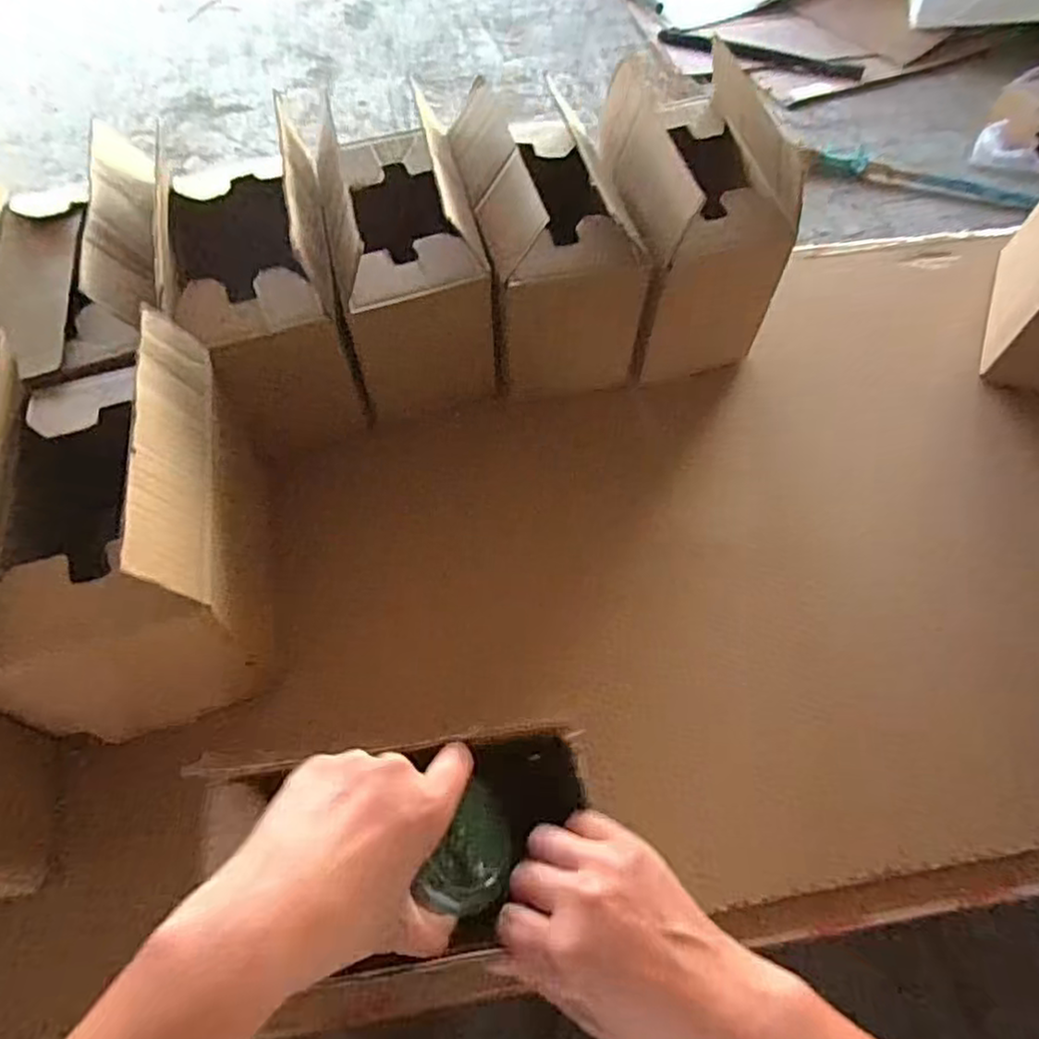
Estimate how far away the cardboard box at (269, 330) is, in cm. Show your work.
Edge pixels: (278, 95), (304, 438)
Actual size: about 32.4 cm
Size in pixels = sqrt((304 - 278)^2 + (438 - 95)^2) = 344 px
Focal length: about 670 px
Distance = focal length * actual size / size in pixels = 670 * 32.4 / 344 = 63.1 cm
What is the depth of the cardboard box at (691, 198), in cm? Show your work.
Edge pixels: (634, 57), (685, 377)
Actual size: about 33.3 cm
Size in pixels = sqrt((685 - 634)^2 + (377 - 57)^2) = 324 px
Distance = focal length * actual size / size in pixels = 670 * 33.3 / 324 = 68.9 cm
